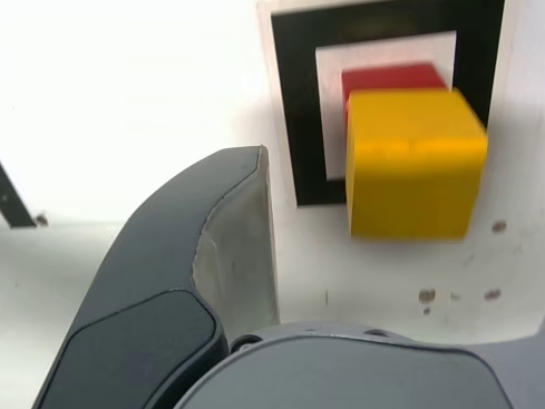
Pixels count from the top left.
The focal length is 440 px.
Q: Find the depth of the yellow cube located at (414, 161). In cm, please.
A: The yellow cube located at (414, 161) sits about 13.4 cm away.
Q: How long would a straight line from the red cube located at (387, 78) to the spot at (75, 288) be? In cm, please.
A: That's roughly 25.3 cm.
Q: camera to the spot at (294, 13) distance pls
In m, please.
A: About 0.188 m.
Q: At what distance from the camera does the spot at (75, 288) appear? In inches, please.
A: Depth: 12.2 in.
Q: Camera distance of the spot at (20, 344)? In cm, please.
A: About 35.8 cm from the camera.
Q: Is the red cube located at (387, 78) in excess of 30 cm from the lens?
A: no
